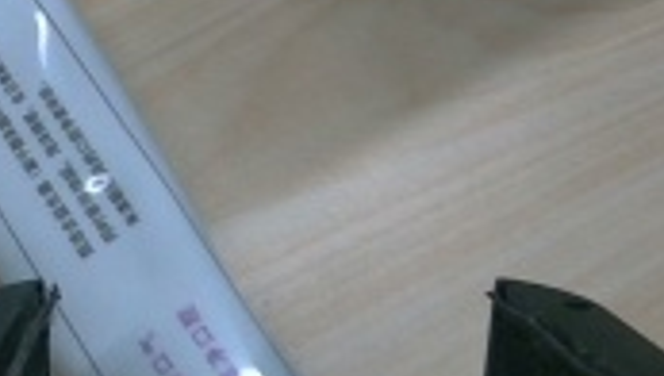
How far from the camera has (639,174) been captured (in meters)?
0.176

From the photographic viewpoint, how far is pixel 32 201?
128mm

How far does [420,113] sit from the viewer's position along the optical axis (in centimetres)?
17.3

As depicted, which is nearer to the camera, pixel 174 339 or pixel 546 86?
pixel 174 339

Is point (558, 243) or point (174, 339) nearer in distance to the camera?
point (174, 339)

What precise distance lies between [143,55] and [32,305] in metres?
0.087

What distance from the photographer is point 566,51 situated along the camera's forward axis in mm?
187

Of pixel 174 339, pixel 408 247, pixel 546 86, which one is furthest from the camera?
pixel 546 86

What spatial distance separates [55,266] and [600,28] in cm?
12.8

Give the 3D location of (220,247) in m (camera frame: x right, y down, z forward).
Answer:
(-0.021, 0.011, 0.151)

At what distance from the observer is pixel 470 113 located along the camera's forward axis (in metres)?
0.175

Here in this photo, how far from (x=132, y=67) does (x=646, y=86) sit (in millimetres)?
106

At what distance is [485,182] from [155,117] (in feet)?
0.213

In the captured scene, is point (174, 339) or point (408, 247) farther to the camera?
point (408, 247)

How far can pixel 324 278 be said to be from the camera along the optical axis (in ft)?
0.498

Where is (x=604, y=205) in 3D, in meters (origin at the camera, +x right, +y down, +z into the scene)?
(0.052, 0.004, 0.171)

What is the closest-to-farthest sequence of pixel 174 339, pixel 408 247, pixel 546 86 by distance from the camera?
1. pixel 174 339
2. pixel 408 247
3. pixel 546 86

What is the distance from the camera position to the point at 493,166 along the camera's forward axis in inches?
6.71

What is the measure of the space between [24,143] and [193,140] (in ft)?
0.119

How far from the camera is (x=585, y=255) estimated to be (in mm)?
165

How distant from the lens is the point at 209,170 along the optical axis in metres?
0.158

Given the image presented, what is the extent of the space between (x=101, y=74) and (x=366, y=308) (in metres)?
0.062

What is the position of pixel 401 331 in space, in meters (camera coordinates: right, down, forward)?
(0.012, 0.026, 0.150)
